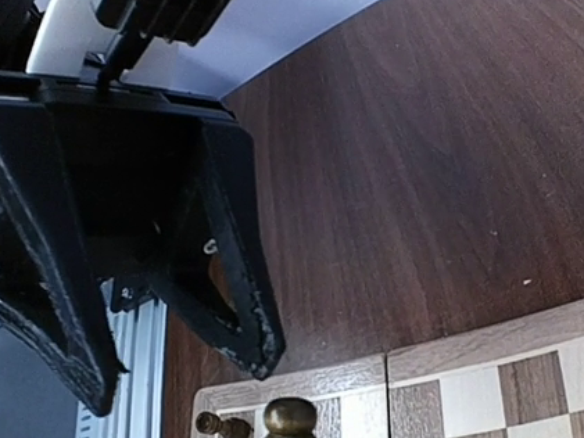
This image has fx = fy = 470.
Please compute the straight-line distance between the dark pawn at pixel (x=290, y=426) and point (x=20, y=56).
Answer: 0.185m
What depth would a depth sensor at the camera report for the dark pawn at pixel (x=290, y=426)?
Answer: Roughly 0.083m from the viewpoint.
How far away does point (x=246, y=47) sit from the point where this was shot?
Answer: The camera is 0.552m from point (x=246, y=47).
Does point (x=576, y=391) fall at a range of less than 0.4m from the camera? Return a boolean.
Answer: true
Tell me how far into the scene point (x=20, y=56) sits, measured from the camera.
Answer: It's roughly 0.173m from the lens.
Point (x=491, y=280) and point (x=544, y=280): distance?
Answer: Roughly 0.031m in a straight line.
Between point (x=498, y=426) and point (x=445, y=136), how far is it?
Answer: Looks like 0.208m.
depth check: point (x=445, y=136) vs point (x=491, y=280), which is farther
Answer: That's point (x=445, y=136).
